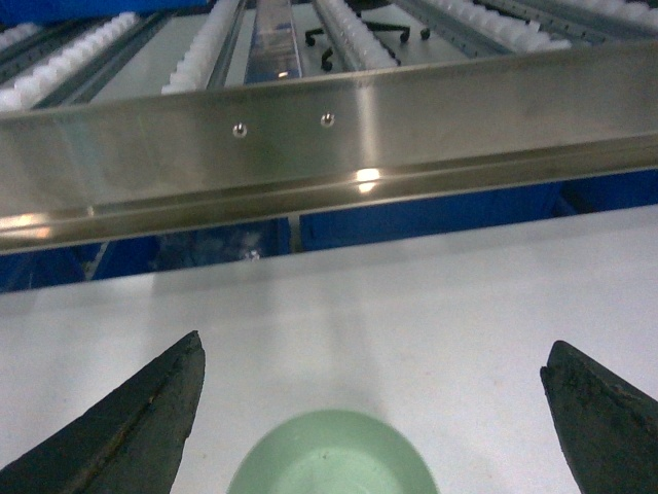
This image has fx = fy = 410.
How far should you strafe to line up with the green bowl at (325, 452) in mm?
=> left 17 millimetres
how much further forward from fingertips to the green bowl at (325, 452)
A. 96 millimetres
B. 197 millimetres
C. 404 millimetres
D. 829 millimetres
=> A. 96 millimetres
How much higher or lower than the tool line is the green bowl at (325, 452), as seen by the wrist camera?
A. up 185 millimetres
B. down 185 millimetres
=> B. down 185 millimetres
